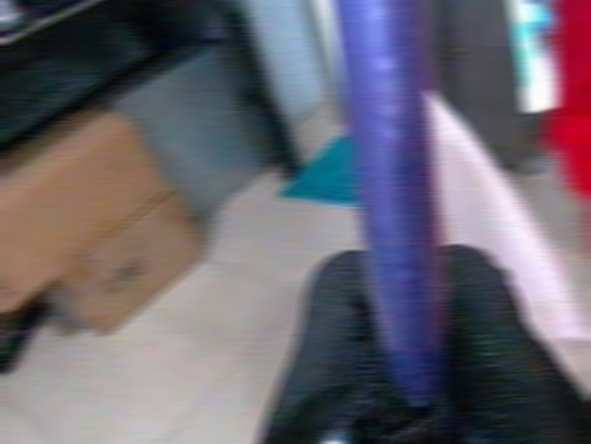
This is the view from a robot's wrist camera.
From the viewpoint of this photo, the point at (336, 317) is 7.3 centimeters away.
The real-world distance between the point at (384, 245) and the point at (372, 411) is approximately 1.7 centimeters.
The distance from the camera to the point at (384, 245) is 5.9 centimeters.
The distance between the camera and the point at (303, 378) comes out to 6.7 centimeters.
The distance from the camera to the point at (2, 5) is 132.4 centimeters.
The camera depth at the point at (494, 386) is 5.9 centimeters.
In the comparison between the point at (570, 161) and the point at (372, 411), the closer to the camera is the point at (372, 411).
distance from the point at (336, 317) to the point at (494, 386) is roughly 2.1 centimeters
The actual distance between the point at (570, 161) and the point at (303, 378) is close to 47.9 centimeters.
